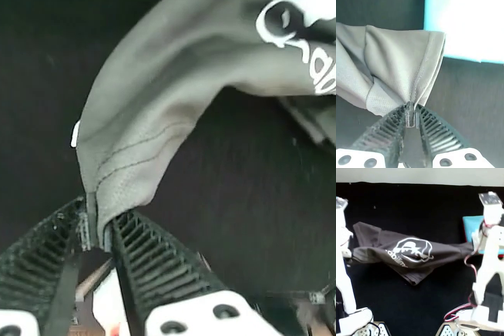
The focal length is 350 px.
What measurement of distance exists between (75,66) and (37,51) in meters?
0.027

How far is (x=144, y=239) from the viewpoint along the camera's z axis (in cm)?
11.0

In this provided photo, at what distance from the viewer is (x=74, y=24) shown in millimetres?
223

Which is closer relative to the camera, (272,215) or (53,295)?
(53,295)

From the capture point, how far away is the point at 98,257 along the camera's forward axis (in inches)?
10.95

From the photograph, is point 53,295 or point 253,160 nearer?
point 53,295

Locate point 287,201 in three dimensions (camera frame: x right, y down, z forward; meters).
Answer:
(0.086, 0.024, 0.268)

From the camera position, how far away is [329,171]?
0.261 m

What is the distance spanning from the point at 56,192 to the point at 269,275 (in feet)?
0.580

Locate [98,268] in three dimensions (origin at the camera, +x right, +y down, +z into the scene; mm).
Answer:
(-55, 81, 281)

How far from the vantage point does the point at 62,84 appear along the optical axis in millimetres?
233

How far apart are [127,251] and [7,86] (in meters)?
0.178

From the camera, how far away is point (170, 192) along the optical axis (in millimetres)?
262

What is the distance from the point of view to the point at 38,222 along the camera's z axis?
261 mm

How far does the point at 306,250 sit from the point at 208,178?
0.313ft

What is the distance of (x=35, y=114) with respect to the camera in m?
0.236

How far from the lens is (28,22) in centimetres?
21.9

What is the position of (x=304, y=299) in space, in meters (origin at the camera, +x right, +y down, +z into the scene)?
(0.109, 0.106, 0.301)

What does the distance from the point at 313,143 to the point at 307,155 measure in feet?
0.034

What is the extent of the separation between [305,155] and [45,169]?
0.183 metres

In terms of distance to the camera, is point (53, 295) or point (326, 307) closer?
point (53, 295)
